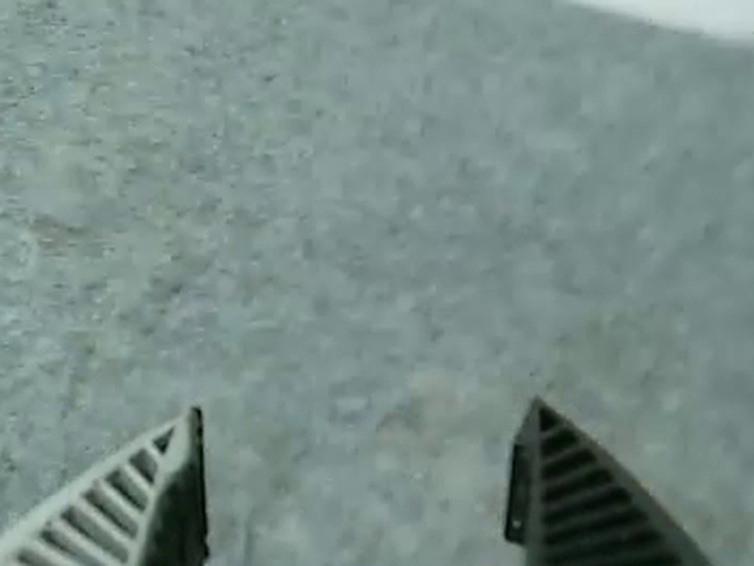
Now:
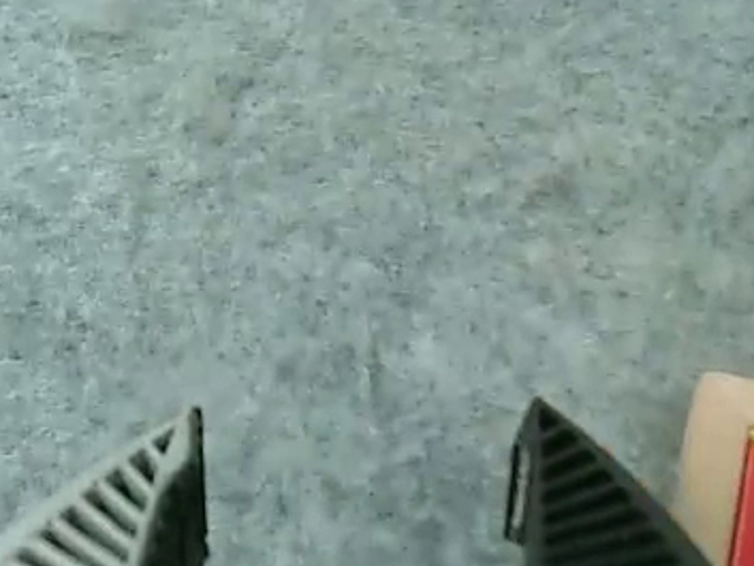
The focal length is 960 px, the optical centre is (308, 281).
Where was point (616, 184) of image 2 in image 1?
[451, 418]
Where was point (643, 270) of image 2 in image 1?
[462, 488]
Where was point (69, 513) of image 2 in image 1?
on the gripper
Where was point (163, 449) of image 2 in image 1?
on the gripper
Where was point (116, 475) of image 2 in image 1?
on the gripper
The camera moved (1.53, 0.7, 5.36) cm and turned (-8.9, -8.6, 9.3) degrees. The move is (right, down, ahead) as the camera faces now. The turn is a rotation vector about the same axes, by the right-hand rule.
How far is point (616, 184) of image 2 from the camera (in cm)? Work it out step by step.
In image 1: (451, 418)
Lens distortion: small
Without the rotation = (451, 418) rotated by (8.9, 8.6, -9.3) degrees = (610, 233)
Parallax in y = 233 - 184 = 49 px
Pixels from centre = 233 - 281 = -48 px
Depth = (focal length × move down - pixels from centre × move ahead) / parallax = (960 × 0.7 - (-48) × 5.36) / 49 = (672 - (-257.28)) / 49 = 929.28 / 49 = 19.0 cm
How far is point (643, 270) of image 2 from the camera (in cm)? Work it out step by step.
In image 1: (462, 488)
Lens distortion: small
Without the rotation = (462, 488) rotated by (8.9, 8.6, -9.3) degrees = (630, 301)
Parallax in y = 301 - 270 = 31 px
Pixels from centre = 301 - 281 = 20 px
Depth = (focal length × move down - pixels from centre × move ahead) / parallax = (960 × 0.7 - 20 × 5.36) / 31 = (672 - 107.2) / 31 = 564.8 / 31 = 18.2 cm
